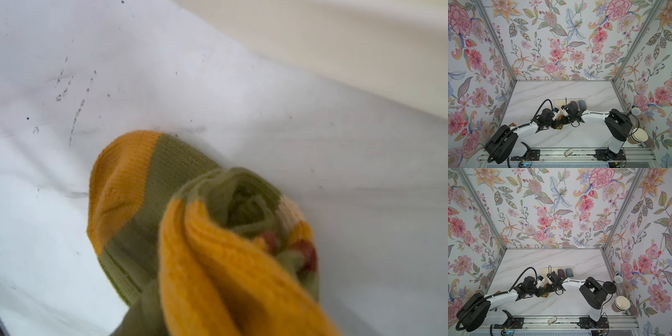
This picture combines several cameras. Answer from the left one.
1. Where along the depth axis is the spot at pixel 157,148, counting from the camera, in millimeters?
128
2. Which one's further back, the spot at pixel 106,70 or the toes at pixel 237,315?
spot at pixel 106,70
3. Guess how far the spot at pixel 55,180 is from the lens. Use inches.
7.3
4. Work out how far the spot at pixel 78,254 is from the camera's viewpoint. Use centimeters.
17.8
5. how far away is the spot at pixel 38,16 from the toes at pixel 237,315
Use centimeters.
21.4
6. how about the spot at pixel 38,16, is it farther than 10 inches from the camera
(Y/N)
N
